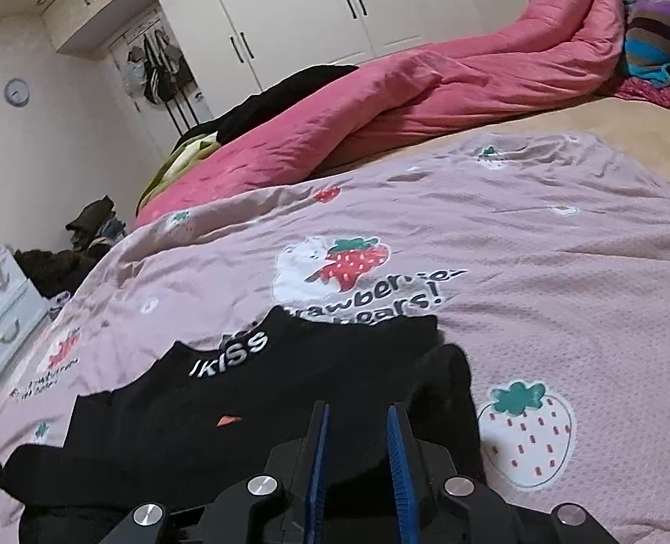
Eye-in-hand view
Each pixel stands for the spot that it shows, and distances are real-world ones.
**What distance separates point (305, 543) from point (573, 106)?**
105.6 cm.

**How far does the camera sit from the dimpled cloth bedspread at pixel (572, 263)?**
27.0 cm.

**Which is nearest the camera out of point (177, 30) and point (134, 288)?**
Point (134, 288).

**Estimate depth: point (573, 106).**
75.7 cm.

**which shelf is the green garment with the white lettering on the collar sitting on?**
It's black, and it's on a bed, not a shelf

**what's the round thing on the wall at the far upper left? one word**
Clock

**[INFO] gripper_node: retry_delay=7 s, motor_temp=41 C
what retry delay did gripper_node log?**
7 s

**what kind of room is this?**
A bedroom

